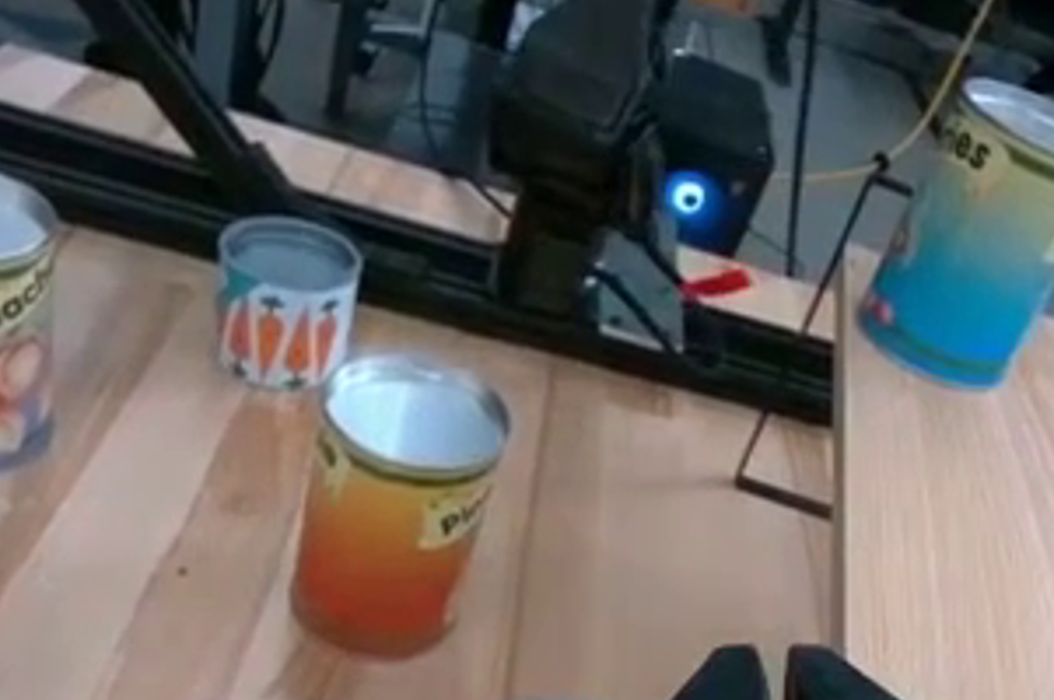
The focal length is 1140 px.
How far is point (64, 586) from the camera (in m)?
0.419
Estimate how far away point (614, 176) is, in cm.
58.7
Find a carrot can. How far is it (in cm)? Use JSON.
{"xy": [418, 428], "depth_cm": 40.1}
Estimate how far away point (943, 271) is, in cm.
42.3
